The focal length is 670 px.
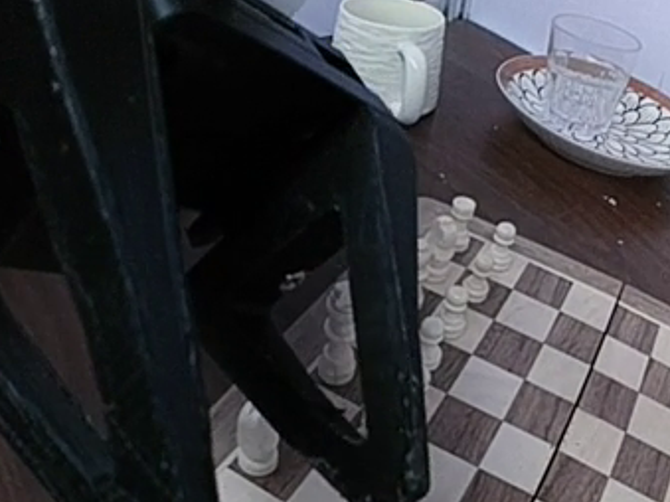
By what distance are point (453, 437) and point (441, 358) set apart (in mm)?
49

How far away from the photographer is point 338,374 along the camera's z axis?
305mm

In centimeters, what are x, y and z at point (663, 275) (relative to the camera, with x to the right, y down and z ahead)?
(23.5, 1.3, 44.3)

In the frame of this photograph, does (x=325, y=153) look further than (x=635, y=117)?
No

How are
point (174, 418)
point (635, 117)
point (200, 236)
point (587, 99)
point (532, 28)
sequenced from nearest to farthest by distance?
point (174, 418) → point (200, 236) → point (587, 99) → point (635, 117) → point (532, 28)

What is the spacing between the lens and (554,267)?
39.3cm

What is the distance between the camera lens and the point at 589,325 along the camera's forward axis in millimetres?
356

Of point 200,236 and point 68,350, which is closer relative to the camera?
point 200,236

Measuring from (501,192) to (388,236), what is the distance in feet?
1.284

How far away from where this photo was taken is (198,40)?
0.344ft

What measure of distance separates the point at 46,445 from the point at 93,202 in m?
0.033

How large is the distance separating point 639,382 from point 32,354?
317 mm

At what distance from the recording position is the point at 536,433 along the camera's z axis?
0.294 m

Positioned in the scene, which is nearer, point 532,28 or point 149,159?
point 149,159

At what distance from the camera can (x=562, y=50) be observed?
548 mm

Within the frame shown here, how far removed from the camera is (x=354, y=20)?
525 mm

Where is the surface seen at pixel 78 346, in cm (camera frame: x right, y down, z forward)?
(-13.9, 5.0, 34.1)

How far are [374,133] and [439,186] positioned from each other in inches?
14.42

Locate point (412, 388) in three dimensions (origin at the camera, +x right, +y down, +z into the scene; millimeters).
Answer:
(14, 25, 119)

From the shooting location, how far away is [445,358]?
327 millimetres

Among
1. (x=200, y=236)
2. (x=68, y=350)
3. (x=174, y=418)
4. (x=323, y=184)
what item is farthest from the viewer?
(x=68, y=350)

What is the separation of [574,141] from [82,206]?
0.501 meters

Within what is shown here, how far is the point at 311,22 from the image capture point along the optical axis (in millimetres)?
743
